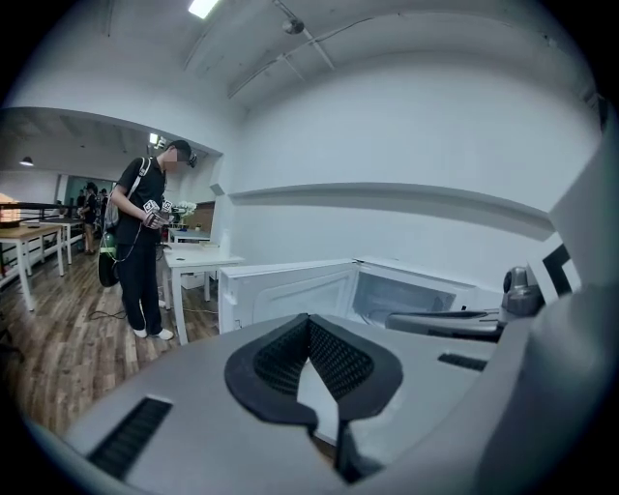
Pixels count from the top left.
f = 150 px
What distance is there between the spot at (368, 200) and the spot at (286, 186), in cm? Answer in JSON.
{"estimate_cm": 79.5}

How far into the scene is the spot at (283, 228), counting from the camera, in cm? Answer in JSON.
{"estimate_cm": 159.9}

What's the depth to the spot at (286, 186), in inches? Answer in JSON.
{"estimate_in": 55.3}

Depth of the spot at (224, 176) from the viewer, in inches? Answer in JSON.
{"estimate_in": 79.6}

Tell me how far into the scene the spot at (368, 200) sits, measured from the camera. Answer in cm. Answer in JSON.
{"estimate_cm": 112.6}

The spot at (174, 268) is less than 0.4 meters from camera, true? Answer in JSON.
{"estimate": false}

